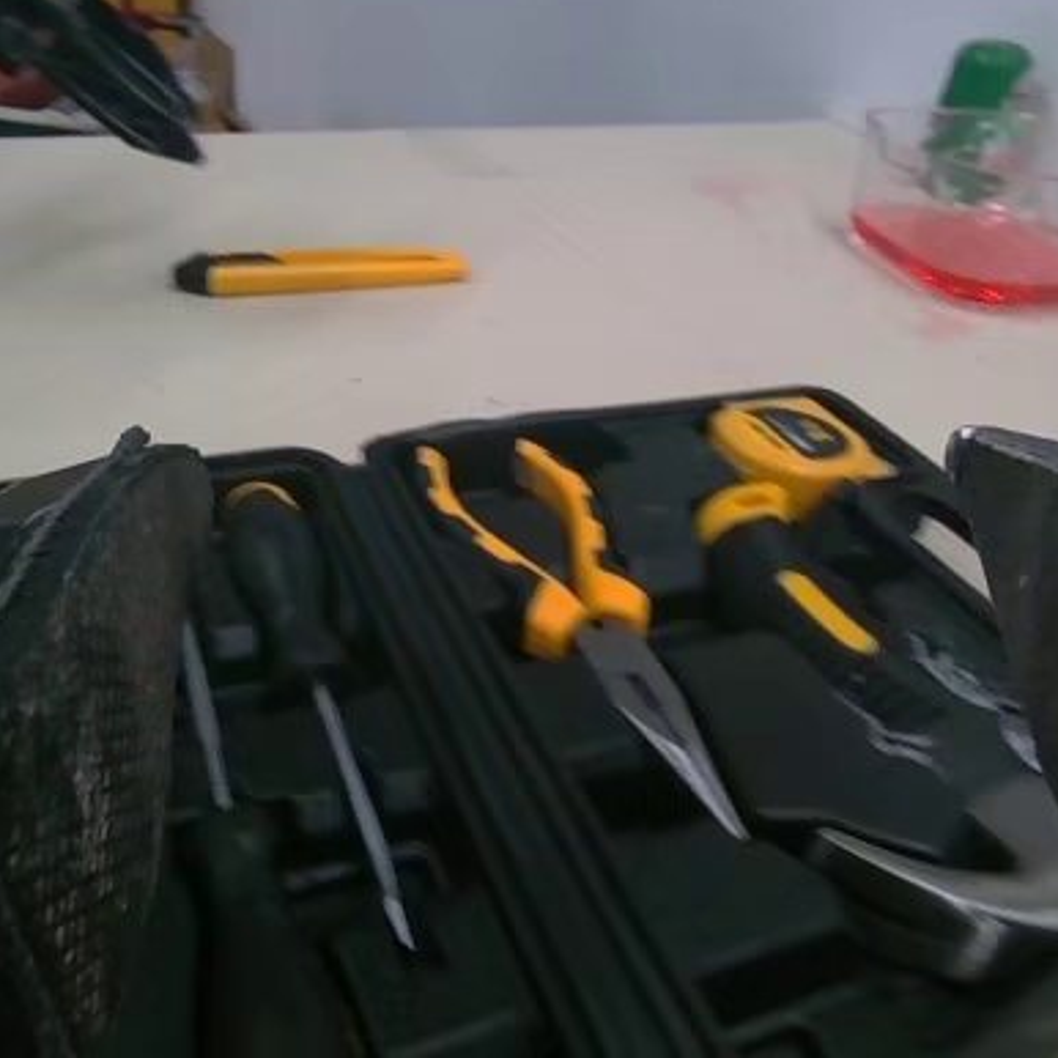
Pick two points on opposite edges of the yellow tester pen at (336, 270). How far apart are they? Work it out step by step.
Actual size ~ 14.5 cm
Opposite edges: (173, 277), (466, 265)
Size in pixels = sqrt((466 - 173)**2 + (277 - 265)**2) = 293 px
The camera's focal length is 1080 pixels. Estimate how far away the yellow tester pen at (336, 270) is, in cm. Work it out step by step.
Depth = focal length * actual size / size in pixels = 1080 * 14.5 / 293 = 53.4 cm
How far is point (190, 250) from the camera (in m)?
0.556
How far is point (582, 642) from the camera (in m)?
0.281
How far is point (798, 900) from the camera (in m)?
0.218
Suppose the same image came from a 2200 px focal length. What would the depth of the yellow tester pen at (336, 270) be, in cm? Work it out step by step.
Depth = focal length * actual size / size in pixels = 2200 * 14.5 / 293 = 108.9 cm
